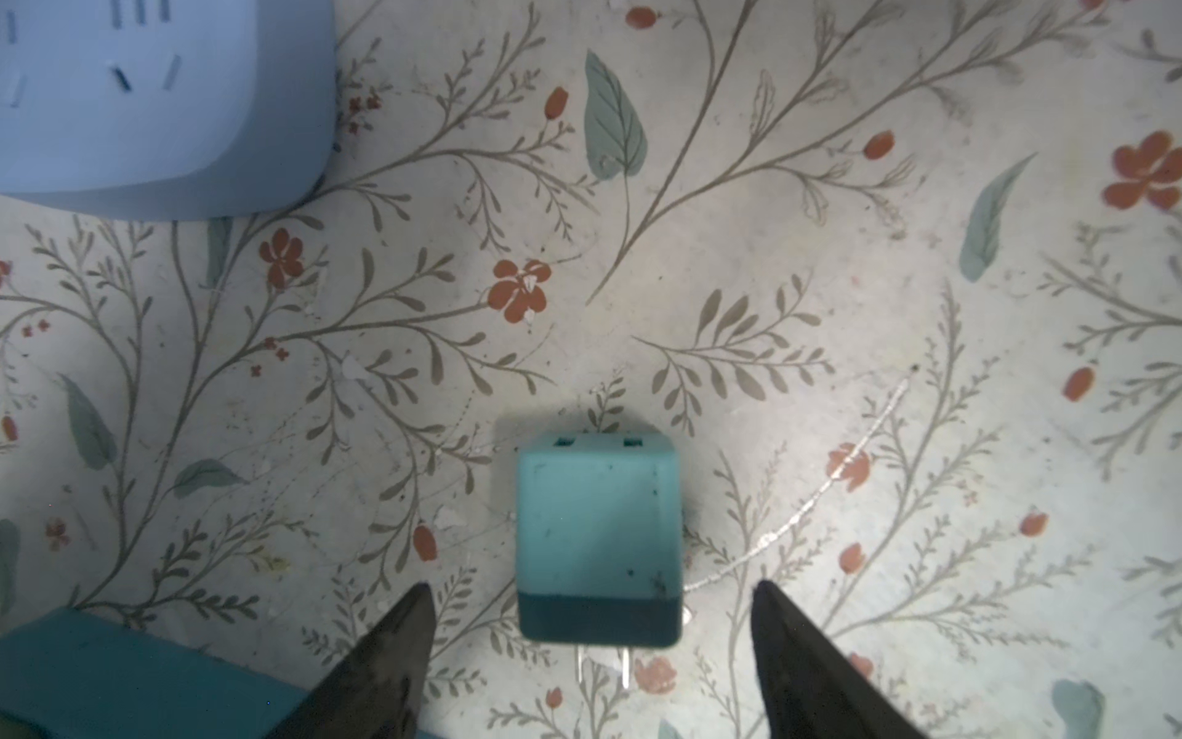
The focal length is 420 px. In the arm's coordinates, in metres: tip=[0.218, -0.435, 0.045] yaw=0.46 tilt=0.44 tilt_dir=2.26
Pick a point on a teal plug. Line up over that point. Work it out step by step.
Teal plug: at (598, 544)
Spot straight below the gripper: (591, 591)
Gap right in the picture: about 0.001 m
Gap up in the picture: about 0.012 m
Picture right, in the arm's axes = (cos(yaw), sin(yaw)) = (cos(0.46), sin(0.46)) = (0.896, 0.444)
Picture up, in the arm's axes = (-sin(yaw), cos(yaw)) = (-0.444, 0.896)
Move = gap right * picture right + gap up * picture up = 0.001 * (0.896, 0.444) + 0.012 * (-0.444, 0.896) = (-0.004, 0.011) m
Goal = tip + move = (0.218, -0.435) + (-0.004, 0.011) = (0.214, -0.424) m
Distance to move = sqrt((-0.004)^2 + 0.011^2) = 0.012 m
Lined up to begin with (within 0.02 m)? 0.012 < 0.02, so yes
